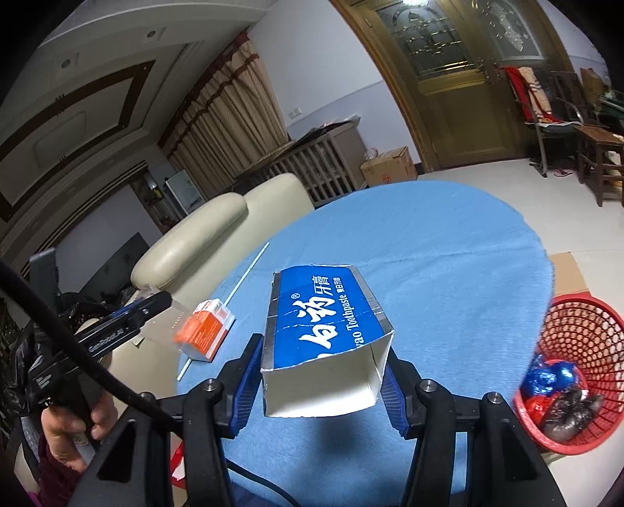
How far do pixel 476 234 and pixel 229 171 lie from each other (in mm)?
3917

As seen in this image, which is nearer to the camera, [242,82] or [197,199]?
[242,82]

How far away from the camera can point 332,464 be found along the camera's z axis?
0.650ft

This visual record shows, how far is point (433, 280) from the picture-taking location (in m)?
0.338

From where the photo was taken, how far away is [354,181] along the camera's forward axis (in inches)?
84.54

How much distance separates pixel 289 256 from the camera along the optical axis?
2.214 ft

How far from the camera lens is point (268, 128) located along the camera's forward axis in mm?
2718

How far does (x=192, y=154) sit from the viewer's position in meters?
3.500

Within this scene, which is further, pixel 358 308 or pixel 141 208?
pixel 141 208

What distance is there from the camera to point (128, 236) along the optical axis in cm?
332.0

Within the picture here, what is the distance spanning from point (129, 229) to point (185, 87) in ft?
8.640

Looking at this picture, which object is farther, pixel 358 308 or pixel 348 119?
pixel 348 119

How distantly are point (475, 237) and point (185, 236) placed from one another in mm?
803

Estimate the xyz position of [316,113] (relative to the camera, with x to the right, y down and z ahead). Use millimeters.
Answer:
(11, -1885, 2352)

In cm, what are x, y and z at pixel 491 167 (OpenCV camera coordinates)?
(175.0, -106.3, 173.1)

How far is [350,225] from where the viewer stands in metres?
0.643

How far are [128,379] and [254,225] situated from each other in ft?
2.432
